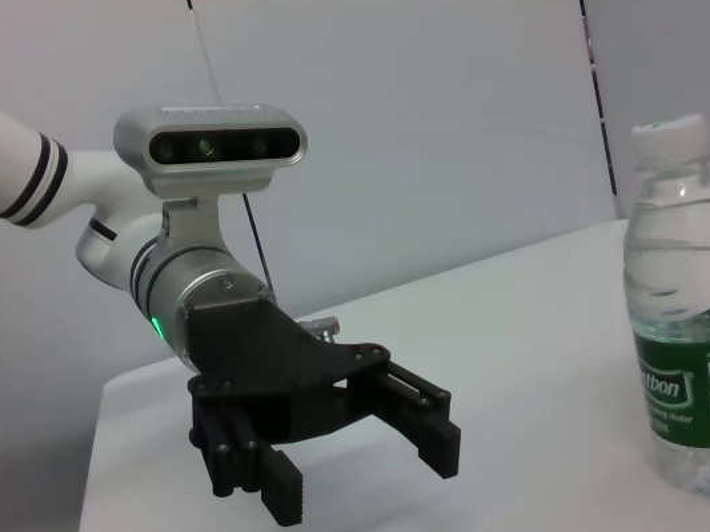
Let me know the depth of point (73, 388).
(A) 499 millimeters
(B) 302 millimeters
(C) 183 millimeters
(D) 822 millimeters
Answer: (D)
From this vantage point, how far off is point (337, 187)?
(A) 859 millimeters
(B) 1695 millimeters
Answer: (A)
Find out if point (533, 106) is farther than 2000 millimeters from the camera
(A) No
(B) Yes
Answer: (A)
